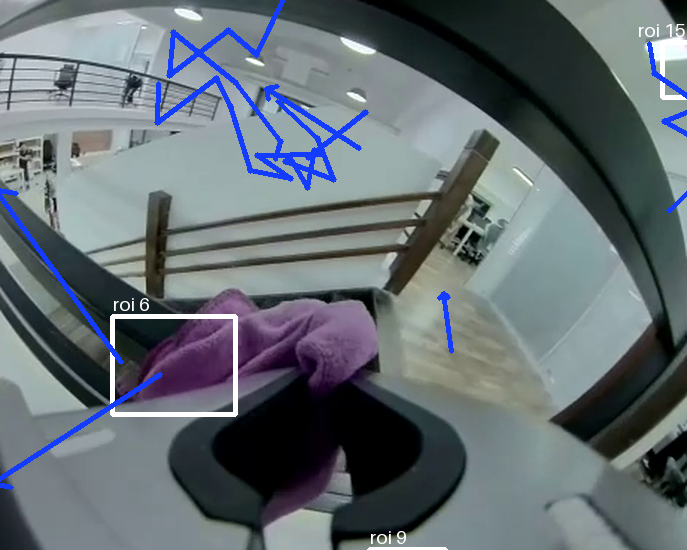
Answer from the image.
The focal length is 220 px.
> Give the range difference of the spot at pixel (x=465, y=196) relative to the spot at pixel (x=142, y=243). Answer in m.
-0.37m
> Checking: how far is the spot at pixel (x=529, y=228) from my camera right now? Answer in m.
2.34m
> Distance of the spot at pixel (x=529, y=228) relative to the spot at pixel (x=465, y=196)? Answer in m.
1.91m
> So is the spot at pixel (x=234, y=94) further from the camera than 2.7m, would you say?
yes
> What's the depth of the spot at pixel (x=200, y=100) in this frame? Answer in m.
4.63m
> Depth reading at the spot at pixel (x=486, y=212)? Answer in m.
6.38m
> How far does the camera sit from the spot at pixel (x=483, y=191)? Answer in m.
6.07m
